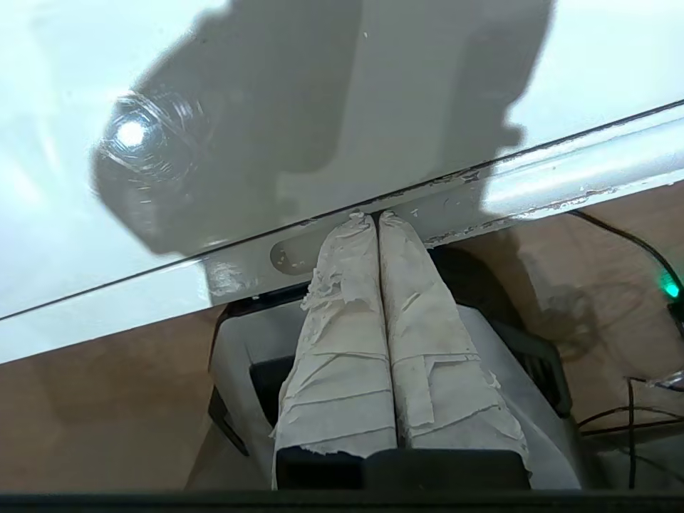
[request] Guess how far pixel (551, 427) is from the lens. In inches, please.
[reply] 24.8 inches.
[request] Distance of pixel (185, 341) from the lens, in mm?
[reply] 1030 millimetres.
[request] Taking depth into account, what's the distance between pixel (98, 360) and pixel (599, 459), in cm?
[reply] 114.1 centimetres.
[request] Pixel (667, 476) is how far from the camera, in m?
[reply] 0.860 metres.
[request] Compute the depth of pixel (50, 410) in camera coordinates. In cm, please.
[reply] 127.0 centimetres.
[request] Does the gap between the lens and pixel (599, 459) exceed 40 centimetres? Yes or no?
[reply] Yes.
